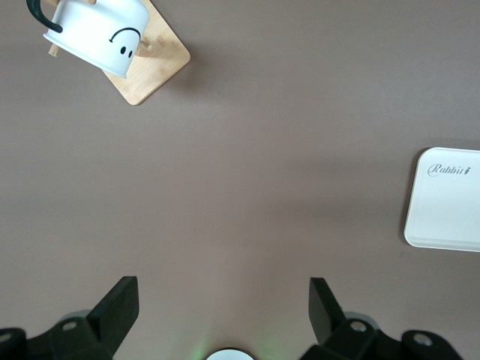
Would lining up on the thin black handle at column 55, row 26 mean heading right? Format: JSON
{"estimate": false}
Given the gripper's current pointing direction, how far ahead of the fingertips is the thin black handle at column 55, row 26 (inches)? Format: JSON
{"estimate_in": 6.2}
